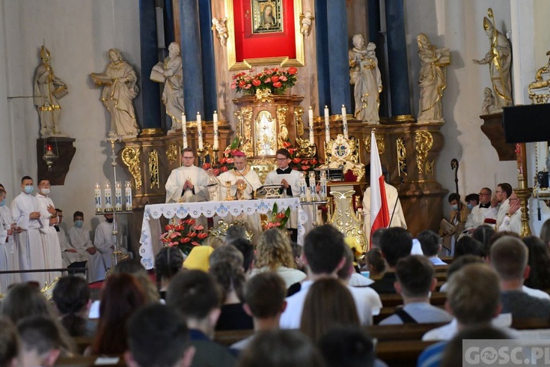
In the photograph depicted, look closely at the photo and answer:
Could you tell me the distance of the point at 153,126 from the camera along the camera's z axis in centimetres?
1752

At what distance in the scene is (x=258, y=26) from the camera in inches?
661

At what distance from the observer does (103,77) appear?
1772 cm

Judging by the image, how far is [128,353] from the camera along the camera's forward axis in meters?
3.43

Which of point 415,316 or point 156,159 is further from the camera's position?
point 156,159

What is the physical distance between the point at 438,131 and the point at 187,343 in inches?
566

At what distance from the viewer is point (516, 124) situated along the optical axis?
451 inches

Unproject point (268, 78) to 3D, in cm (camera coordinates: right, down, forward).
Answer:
(-12, -186, 1548)

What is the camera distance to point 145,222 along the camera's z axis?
12.9 m

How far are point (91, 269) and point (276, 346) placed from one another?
14.9 meters

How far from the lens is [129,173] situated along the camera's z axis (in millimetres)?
17644

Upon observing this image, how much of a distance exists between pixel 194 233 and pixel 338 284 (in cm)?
843

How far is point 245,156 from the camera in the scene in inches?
583

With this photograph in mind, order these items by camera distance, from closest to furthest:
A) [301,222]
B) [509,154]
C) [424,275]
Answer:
[424,275], [301,222], [509,154]

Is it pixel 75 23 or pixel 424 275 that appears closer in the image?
pixel 424 275

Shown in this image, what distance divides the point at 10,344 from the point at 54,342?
1.71ft

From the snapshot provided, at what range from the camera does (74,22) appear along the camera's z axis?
59.6 feet

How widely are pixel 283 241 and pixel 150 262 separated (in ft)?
20.7

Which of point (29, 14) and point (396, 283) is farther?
point (29, 14)

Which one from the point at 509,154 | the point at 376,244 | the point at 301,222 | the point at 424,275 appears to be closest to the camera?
the point at 424,275

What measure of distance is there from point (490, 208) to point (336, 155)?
112 inches

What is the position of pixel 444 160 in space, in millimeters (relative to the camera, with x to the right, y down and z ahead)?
(3406, -458, 17542)

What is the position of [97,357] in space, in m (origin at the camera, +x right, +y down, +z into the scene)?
(-0.87, 0.86, 4.31)
